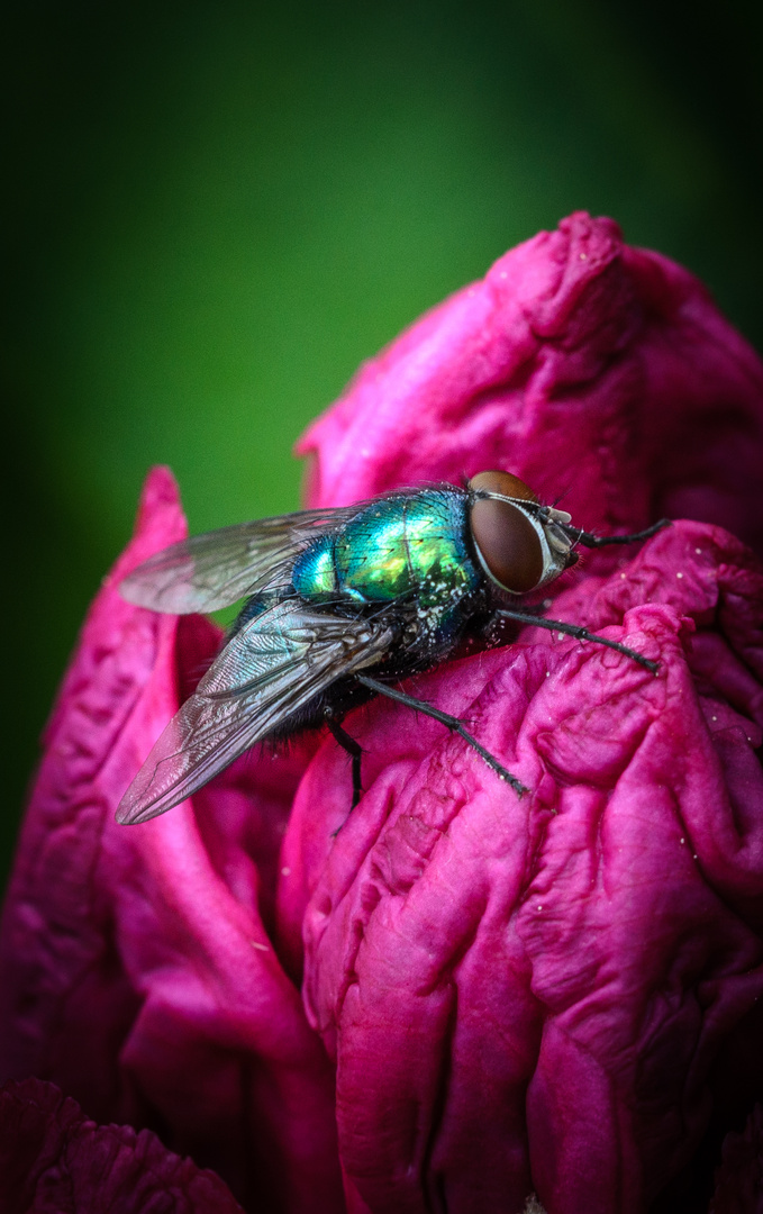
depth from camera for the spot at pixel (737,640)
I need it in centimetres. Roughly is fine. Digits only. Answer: 3
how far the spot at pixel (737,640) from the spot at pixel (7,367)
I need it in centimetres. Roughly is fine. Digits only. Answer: 2
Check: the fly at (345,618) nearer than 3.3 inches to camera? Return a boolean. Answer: True
